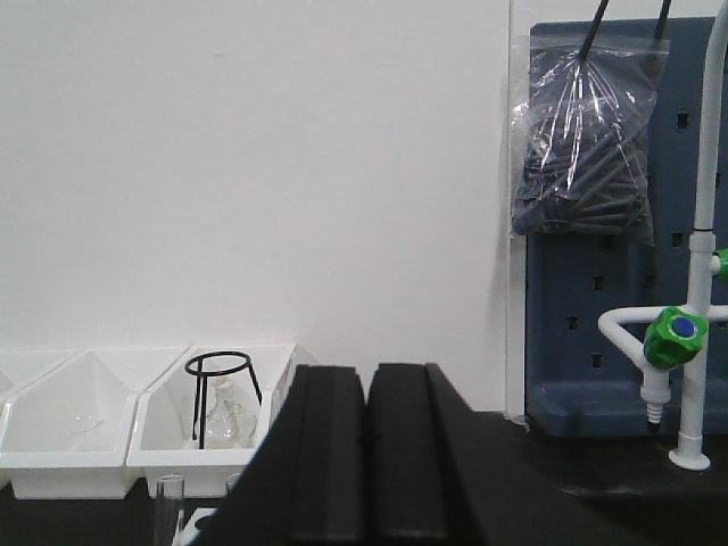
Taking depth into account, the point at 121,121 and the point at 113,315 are twenty-eight centimetres apart.
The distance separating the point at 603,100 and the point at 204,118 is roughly fifty-four centimetres.
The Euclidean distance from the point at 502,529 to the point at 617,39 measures eighty-one centimetres.
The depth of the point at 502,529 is seven centimetres.
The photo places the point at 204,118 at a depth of eighty centimetres.
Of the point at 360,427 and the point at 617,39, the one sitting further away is the point at 617,39.
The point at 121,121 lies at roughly eighty centimetres from the camera.
